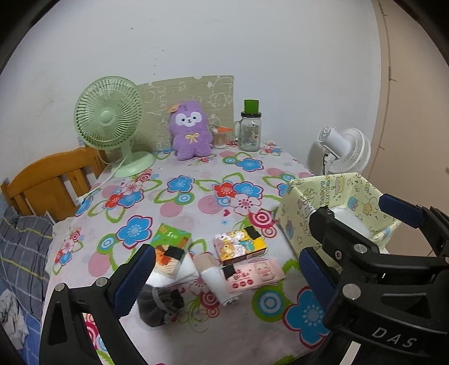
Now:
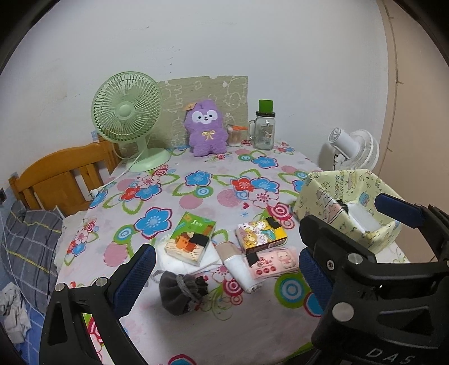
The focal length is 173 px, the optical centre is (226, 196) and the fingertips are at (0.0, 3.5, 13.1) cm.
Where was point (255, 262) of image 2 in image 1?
[232, 274]
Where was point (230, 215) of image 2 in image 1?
[210, 223]
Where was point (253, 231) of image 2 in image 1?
[231, 242]
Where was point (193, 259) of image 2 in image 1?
[168, 272]
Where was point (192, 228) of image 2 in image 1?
[167, 241]
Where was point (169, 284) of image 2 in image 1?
[145, 297]
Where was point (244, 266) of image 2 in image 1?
[220, 279]
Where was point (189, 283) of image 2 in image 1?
[164, 296]
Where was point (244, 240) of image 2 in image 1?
[221, 252]
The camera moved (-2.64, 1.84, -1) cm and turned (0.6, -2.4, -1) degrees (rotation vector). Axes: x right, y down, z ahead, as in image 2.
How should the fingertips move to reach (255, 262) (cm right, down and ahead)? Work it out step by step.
Same point in image 1: (232, 274)
Lens distortion: too large to triangulate
Depth by eye ~ 23.5 cm
Right of the camera ~ 4.2 cm
Down from the camera ~ 9.5 cm
Offset = (right, down, depth) - fingertips = (4.2, 9.5, 23.5) - (0.0, 3.5, 13.1) = (4.2, 6.0, 10.4) cm
Would the fingertips close on that exact spot? no
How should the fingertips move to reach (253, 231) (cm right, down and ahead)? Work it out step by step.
Same point in image 1: (231, 242)
Lens distortion: small
Corrected for the turn = (231, 242) rotated by (-0.6, 2.4, 1) degrees = (237, 244)
Parallax in x = 237 - 253 = -16 px
Pixels from centre = 237 - 226 = 11 px
Depth = (focal length * move right - pixels from centre * move ahead) / parallax = (173 * (-2.64) - 11 * (-1)) / (-16) = (-456.72 - (-11)) / (-16) = -445.72 / (-16) = 27.9 cm
Right of the camera ~ 4.4 cm
Down from the camera ~ 5.8 cm
Offset = (right, down, depth) - fingertips = (4.4, 5.8, 27.9) - (0.0, 3.5, 13.1) = (4.4, 2.3, 14.8) cm
Would the fingertips close on that exact spot? no
